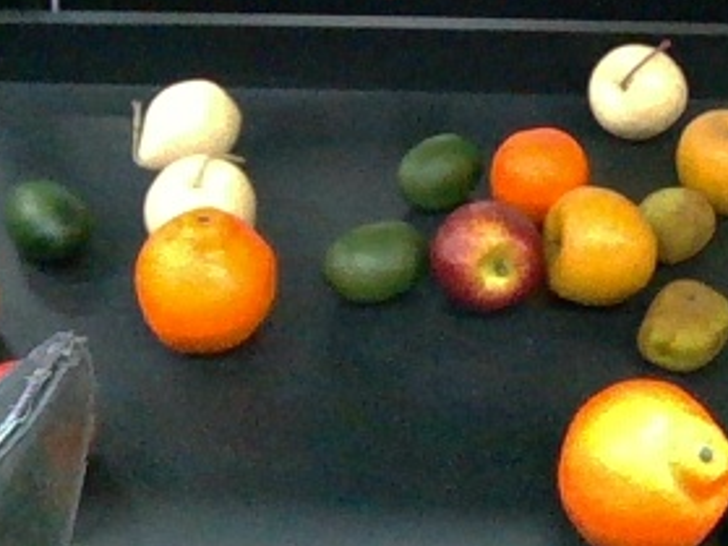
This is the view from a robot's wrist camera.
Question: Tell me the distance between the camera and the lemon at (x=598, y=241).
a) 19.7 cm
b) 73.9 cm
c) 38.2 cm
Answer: b

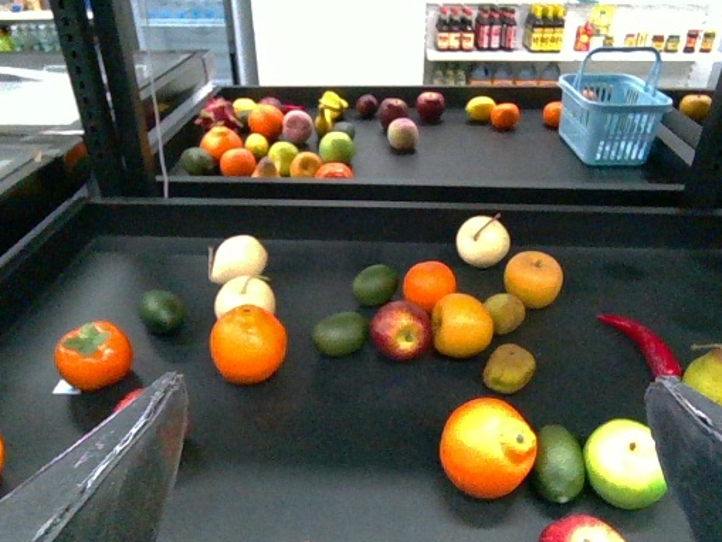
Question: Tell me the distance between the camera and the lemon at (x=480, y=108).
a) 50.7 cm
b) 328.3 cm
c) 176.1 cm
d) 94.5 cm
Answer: c

